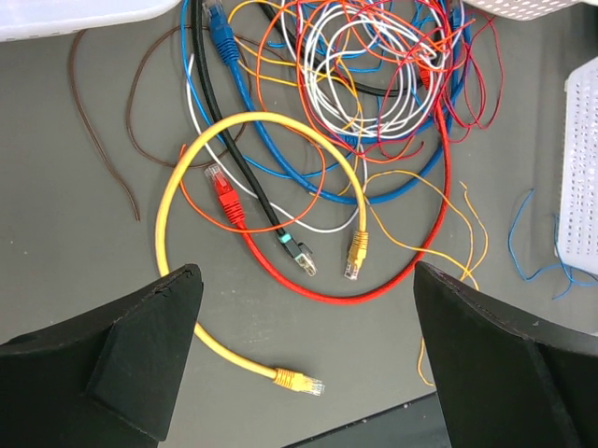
How far forward of the tool tip is the yellow plug at <291, 380>, along the tool axis? Measure in centimeters. Round it. Just the number.
1
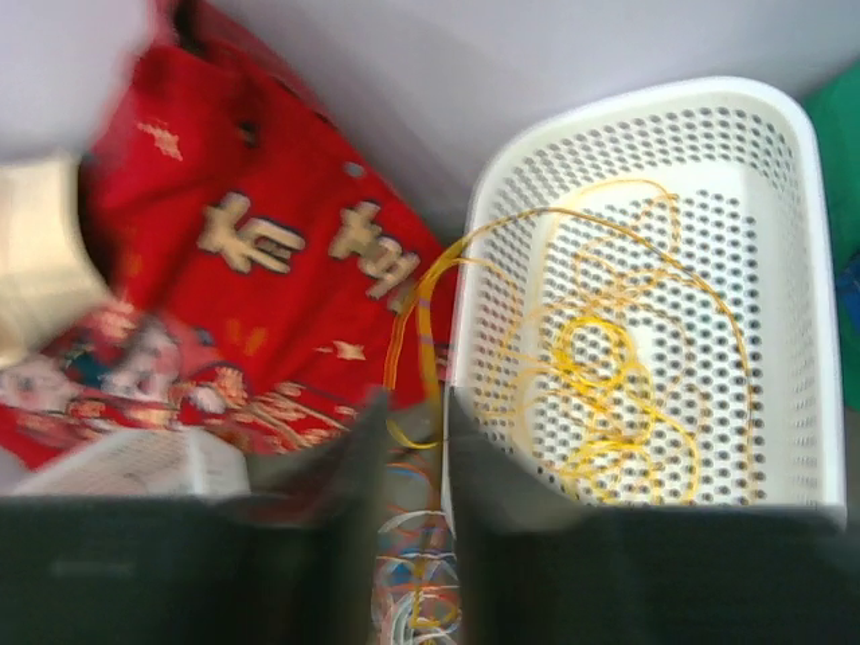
How far forward of the tool tip is the white perforated plastic basket at <727, 144>, along the tool axis? Measure in centimeters. Round it. Just the number.
28
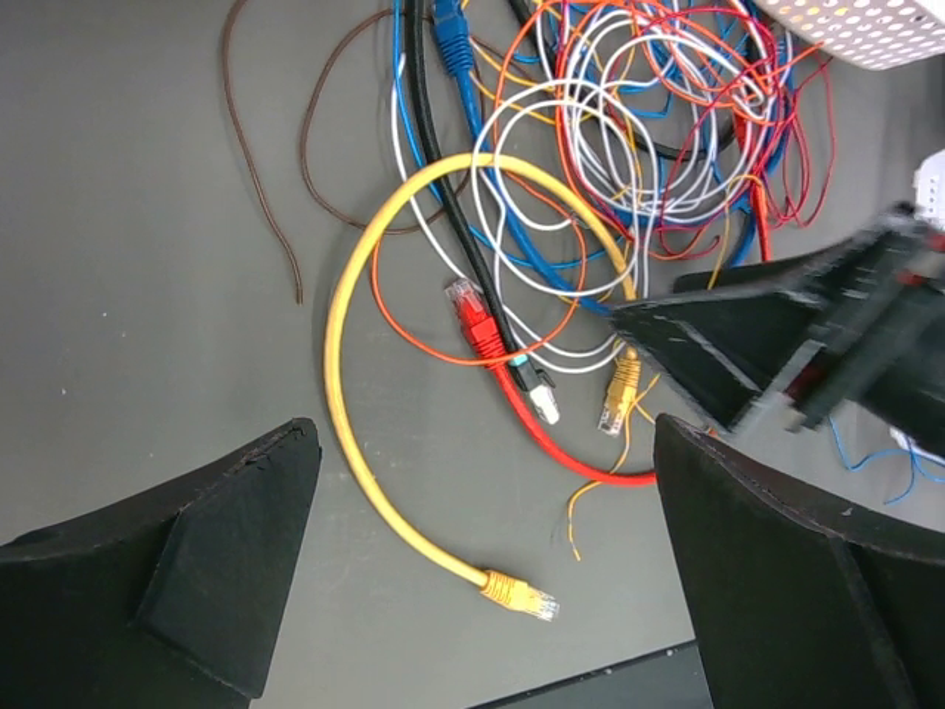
How far forward of the tool tip is the white perforated plastic basket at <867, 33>, along the tool axis? Measure in centimeters. Round it. Just the number.
31
